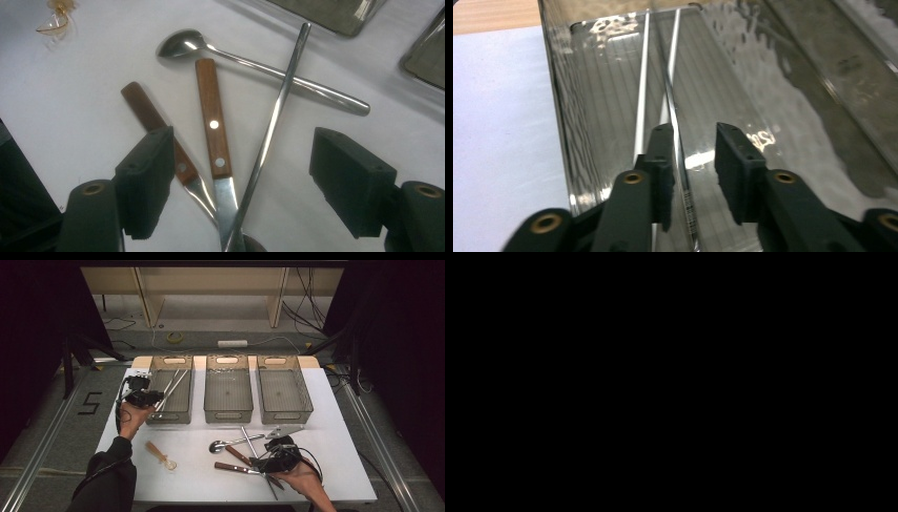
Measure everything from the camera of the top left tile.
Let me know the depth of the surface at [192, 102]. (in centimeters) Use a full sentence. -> Relative to the camera, the surface at [192, 102] sits at a depth of 18 centimetres.
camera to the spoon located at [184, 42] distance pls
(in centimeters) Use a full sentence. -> Along the camera's viewing axis, the spoon located at [184, 42] is 20 centimetres out.
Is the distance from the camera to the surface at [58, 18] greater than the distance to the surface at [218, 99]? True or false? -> True.
